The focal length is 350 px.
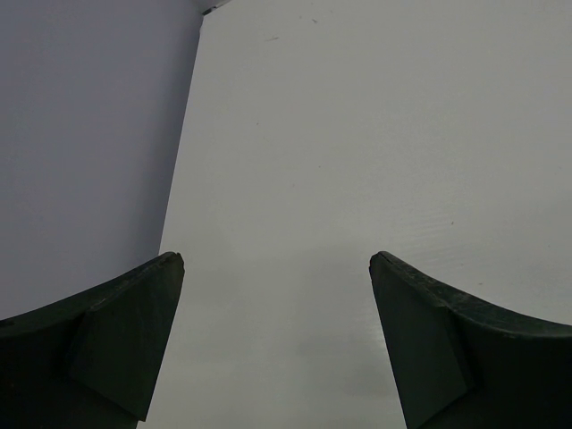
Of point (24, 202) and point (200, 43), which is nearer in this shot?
point (24, 202)

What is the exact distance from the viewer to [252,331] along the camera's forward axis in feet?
0.875

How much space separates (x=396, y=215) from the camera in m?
0.247

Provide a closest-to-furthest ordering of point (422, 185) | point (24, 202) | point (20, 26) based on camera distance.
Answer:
point (422, 185) → point (24, 202) → point (20, 26)

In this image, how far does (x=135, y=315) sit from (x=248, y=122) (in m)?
0.300

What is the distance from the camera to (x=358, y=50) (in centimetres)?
33.4

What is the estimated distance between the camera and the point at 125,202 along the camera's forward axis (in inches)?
15.02

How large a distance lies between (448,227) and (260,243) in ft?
0.481

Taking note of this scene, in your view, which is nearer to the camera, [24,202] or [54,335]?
[54,335]

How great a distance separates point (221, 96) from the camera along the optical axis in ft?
1.368

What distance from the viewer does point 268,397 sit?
0.239 metres

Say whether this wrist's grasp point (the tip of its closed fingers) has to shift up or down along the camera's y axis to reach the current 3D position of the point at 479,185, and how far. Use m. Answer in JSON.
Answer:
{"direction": "up", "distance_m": 0.038}

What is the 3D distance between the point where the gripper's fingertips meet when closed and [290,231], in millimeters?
138

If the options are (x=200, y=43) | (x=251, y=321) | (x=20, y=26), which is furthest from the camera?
(x=200, y=43)

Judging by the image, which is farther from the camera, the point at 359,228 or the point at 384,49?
the point at 384,49

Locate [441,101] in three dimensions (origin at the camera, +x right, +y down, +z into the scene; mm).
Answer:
(117, -91, 267)

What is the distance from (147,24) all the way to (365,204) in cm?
39.8

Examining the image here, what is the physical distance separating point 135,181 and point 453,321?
0.388m

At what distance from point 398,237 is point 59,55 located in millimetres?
365

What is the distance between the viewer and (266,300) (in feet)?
0.891

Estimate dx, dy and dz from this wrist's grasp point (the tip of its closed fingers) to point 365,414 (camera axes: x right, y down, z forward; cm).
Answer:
(5.1, 9.9, 5.6)

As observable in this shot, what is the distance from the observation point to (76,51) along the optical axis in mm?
361

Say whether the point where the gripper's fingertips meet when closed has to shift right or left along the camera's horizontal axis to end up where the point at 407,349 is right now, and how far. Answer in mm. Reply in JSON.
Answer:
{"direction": "right", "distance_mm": 43}

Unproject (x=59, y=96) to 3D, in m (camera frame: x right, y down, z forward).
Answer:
(-0.223, -0.119, 0.337)

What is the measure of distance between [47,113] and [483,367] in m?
0.390

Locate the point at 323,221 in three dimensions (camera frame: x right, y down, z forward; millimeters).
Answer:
(28, 1, 276)

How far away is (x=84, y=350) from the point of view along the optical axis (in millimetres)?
76
